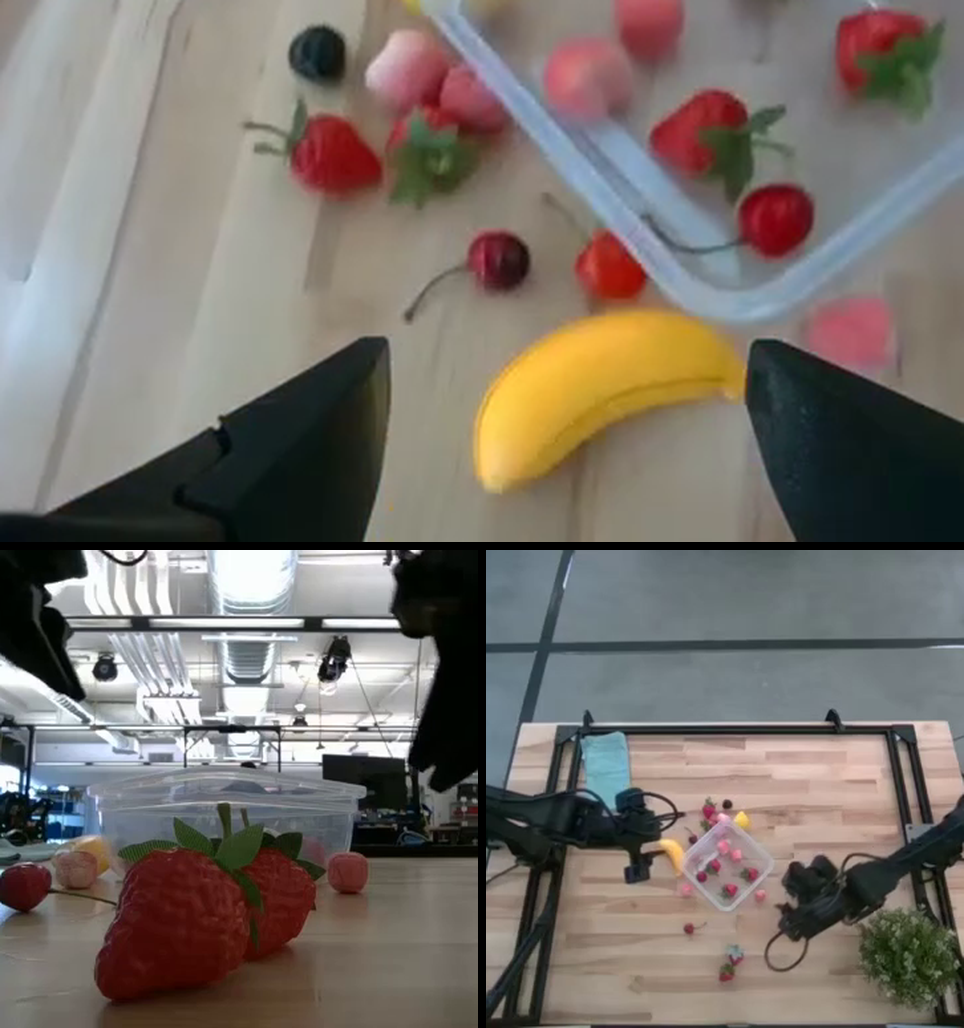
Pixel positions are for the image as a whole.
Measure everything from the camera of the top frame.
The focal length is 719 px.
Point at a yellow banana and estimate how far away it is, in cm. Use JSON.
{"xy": [598, 381], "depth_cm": 22.9}
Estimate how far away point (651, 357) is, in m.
0.23
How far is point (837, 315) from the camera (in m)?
0.23
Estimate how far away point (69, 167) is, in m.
0.33
